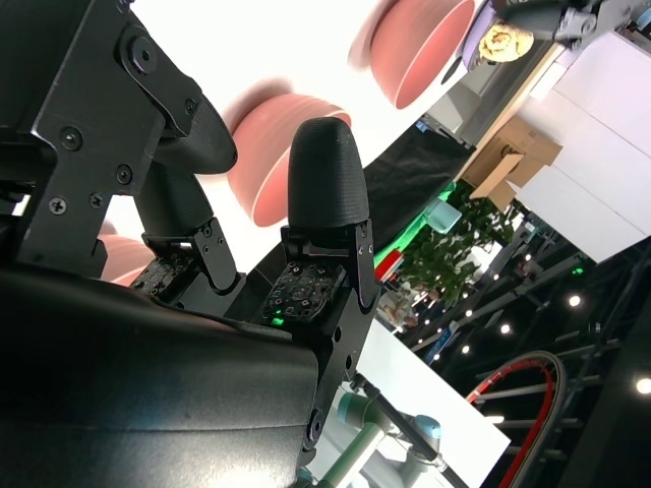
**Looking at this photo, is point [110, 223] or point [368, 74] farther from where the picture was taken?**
point [368, 74]

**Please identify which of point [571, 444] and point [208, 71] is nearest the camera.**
point [208, 71]

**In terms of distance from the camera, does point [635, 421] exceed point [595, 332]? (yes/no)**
no

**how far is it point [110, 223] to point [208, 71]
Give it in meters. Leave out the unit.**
0.12

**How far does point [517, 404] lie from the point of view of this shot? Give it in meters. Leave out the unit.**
4.71

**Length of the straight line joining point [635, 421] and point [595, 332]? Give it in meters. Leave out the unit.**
1.28

